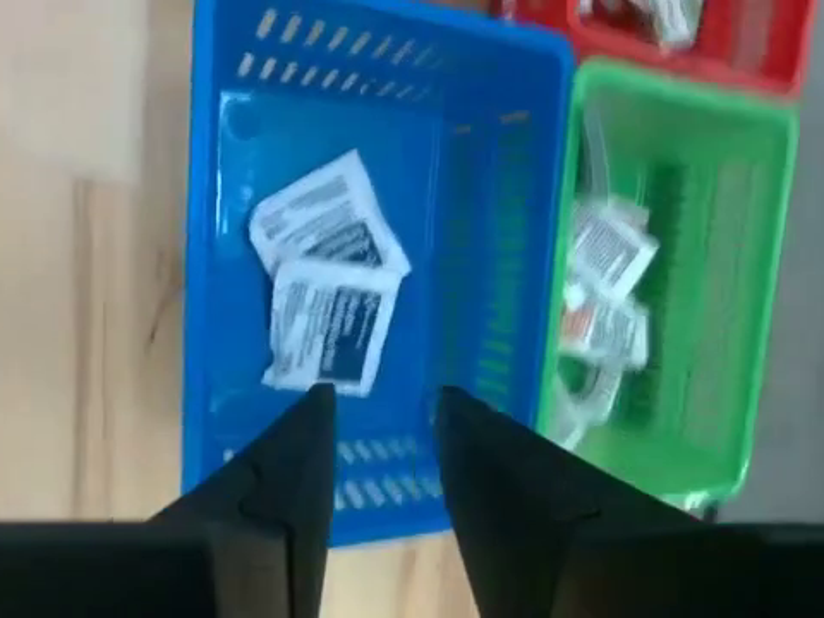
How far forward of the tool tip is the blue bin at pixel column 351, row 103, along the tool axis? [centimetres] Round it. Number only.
12
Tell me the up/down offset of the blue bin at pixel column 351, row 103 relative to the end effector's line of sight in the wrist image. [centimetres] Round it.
up by 5
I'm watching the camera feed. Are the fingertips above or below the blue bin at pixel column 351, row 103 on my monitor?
below
